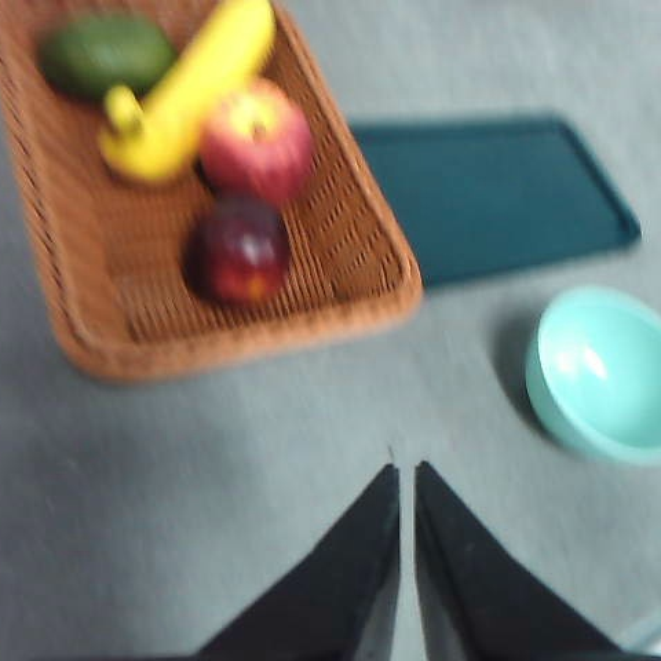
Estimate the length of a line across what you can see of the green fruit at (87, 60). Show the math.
Physical span: about 8.2 cm
Edges: (42, 73), (169, 39)
Apparent span = sqrt((169 - 42)^2 + (73 - 39)^2) = 131 px
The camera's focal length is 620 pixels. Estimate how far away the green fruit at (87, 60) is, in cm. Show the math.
Depth = focal length * physical span / apparent span = 620 * 8.2 / 131 = 38.8 cm
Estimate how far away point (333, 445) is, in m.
0.372
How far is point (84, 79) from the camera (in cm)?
39.2
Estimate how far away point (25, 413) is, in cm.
32.5
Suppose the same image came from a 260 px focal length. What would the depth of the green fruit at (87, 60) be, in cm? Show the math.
Depth = focal length * physical span / apparent span = 260 * 8.2 / 131 = 16.3 cm
